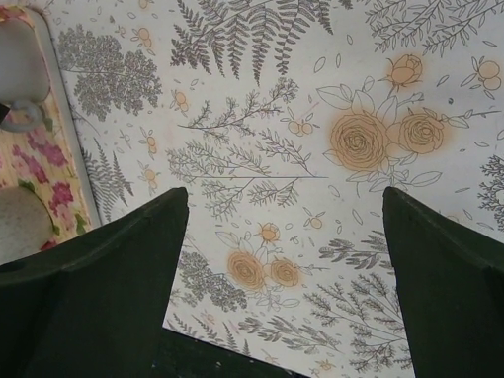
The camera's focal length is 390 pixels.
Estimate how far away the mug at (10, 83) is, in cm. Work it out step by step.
Real size ≈ 10.7 cm
Edge pixels: (10, 19), (10, 131)
Apparent size = 131 - 19 = 112 px
Depth = focal length × real size / apparent size = 390 × 10.7 / 112 = 37.3 cm
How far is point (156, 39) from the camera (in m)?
0.312
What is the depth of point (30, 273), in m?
0.068
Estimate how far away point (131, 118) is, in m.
0.356
